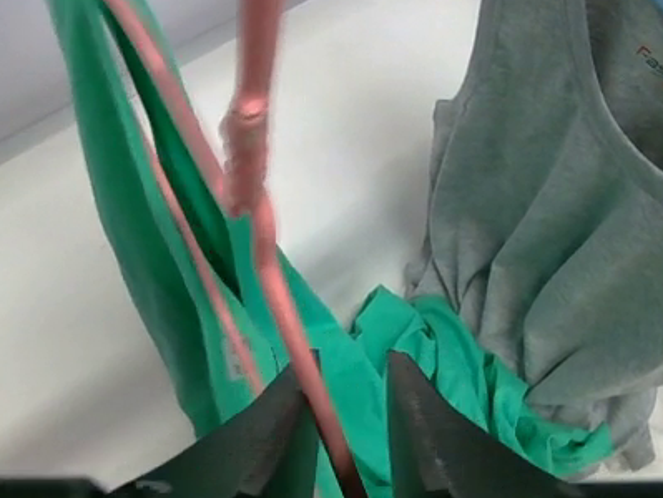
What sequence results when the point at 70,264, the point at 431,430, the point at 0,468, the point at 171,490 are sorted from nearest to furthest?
the point at 171,490
the point at 431,430
the point at 0,468
the point at 70,264

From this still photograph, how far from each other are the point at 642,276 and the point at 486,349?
13.8 cm

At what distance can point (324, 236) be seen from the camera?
55.4 cm

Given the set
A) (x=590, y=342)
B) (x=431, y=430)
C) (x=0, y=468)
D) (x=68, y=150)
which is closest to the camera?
(x=431, y=430)

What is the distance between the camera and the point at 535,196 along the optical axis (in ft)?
1.338

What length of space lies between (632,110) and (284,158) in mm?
319

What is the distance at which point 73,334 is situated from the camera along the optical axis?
51.1 centimetres

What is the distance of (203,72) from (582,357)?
0.414m

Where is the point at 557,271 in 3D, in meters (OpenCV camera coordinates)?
(0.146, 0.015, 0.416)

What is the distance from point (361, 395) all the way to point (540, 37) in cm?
24.4

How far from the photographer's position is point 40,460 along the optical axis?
474mm

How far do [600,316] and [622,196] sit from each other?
9.4 cm

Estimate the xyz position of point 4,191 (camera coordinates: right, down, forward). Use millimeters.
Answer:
(-272, -47, 556)

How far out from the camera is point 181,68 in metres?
0.616

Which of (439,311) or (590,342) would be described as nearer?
(590,342)

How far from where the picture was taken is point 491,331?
46.8 cm

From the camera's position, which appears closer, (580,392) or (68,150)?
(580,392)

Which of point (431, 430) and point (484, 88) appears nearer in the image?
point (431, 430)

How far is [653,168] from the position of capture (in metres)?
0.319

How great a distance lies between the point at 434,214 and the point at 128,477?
297 mm

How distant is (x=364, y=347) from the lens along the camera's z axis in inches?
17.89

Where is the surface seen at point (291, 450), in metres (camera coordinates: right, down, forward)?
(-0.006, 0.030, 0.094)

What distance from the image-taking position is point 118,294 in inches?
20.70
